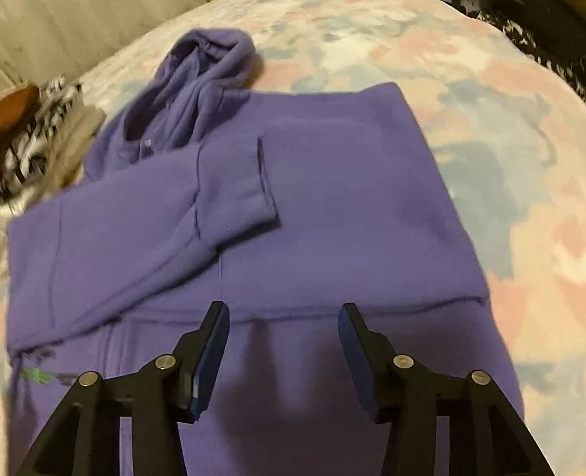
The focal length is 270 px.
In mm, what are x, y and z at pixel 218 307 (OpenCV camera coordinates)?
(-29, 28, 102)

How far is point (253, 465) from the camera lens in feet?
0.308

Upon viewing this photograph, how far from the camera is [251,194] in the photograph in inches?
5.80

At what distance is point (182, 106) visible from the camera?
0.690 ft

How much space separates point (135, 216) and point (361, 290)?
0.472 ft

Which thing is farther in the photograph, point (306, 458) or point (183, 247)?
point (183, 247)

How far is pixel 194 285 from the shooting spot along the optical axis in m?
0.141

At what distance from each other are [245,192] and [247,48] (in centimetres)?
18.4

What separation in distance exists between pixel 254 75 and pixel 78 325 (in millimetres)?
287

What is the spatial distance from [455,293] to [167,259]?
15.2 cm

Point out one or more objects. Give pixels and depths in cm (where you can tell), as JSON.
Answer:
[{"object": "purple hoodie", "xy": [316, 204], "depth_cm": 14.7}, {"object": "bed", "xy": [515, 160]}, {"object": "sleeve cuff", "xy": [258, 186], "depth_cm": 14.8}]

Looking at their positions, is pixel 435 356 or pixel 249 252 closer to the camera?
pixel 435 356

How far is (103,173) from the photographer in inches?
8.93

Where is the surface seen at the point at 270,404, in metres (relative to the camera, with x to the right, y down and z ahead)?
(-0.009, 0.077, 0.109)

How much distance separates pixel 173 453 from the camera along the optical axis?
4.1 centimetres

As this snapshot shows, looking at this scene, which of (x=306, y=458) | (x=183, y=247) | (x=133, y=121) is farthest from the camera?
(x=133, y=121)

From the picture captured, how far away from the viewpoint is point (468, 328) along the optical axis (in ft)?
0.347

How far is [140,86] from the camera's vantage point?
0.330 metres
